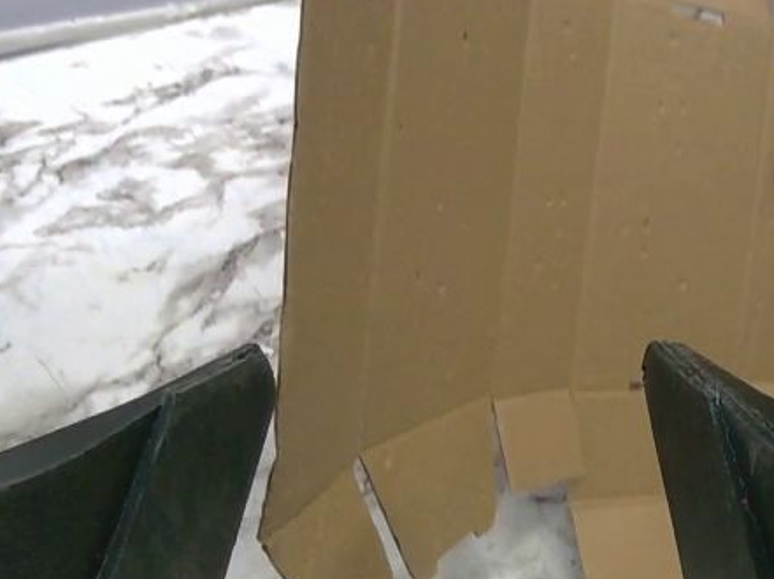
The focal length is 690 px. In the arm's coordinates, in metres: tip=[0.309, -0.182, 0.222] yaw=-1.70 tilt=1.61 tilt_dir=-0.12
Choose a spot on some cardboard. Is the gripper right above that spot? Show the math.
Cardboard: at (557, 97)
Going straight down, the gripper lands at: (404, 529)
Offset right in the image ≈ 0.043 m
Offset up in the image ≈ 0.157 m
Image right, in the arm's axes = (cos(yaw), sin(yaw)) = (cos(-1.70), sin(-1.70)) = (-0.129, -0.992)
Image up, in the arm's axes = (-sin(yaw), cos(yaw)) = (0.992, -0.129)
Move = offset right · image right + offset up · image up = 0.043 · (-0.129, -0.992) + 0.157 · (0.992, -0.129) = (0.150, -0.063) m
Target = tip + move = (0.309, -0.182) + (0.150, -0.063) = (0.459, -0.245) m
Distance to move = √(0.150² + (-0.063)²) = 0.163 m
Lined up (within 0.02 m)? 0.163 ≥ 0.02, so no
